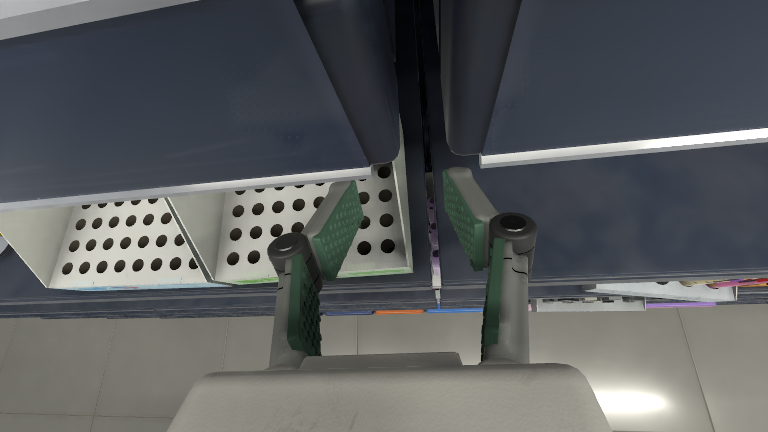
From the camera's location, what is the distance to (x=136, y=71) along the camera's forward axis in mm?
24

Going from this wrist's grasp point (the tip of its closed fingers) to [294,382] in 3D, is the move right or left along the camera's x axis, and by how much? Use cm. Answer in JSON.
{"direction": "left", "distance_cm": 2.6}

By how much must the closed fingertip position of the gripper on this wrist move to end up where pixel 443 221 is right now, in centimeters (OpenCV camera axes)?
(3.2, 1.0, 5.6)

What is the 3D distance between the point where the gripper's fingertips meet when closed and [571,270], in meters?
0.118

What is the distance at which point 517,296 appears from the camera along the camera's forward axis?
0.093 metres

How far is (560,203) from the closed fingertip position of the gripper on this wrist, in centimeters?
11.7

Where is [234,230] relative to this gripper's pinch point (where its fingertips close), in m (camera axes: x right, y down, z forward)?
(-0.109, 0.016, 0.053)

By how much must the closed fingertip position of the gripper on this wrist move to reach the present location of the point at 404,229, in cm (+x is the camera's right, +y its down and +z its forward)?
(0.3, 1.3, 1.3)

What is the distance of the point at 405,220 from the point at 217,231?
125 millimetres

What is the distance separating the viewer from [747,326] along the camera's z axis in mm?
1096

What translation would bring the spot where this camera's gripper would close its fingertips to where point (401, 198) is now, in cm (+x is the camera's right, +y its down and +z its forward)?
(0.1, -0.4, 1.3)

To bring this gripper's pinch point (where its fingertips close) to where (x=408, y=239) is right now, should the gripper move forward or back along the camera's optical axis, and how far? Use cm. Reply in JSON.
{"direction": "forward", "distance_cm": 3.5}

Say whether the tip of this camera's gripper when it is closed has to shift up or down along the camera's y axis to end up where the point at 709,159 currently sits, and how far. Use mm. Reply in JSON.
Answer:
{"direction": "up", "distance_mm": 30}

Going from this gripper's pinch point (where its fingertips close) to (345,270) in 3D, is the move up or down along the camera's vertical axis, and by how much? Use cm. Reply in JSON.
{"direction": "down", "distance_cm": 3.9}

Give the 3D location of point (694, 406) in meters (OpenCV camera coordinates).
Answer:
(1.047, 0.642, 1.054)

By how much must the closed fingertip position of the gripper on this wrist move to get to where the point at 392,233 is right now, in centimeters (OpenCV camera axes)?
(-0.3, 1.7, 3.2)

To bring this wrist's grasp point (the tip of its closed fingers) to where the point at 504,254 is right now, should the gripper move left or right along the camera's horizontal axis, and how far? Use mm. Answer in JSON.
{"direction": "right", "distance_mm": 30}

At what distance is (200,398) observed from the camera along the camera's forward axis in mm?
60

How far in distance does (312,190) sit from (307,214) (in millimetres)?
17

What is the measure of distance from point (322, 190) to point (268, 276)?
6.4 centimetres
